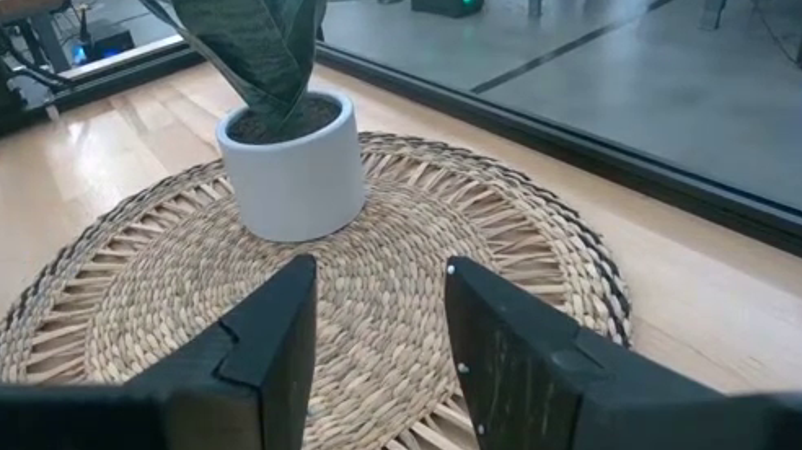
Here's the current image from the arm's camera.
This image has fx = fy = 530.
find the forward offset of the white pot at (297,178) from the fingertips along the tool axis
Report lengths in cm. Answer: ~22.8 cm
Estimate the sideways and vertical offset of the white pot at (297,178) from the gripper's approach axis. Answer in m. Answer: Left by 0.033 m, down by 0.050 m
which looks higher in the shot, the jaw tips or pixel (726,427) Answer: The jaw tips
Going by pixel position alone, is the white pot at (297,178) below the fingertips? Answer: No
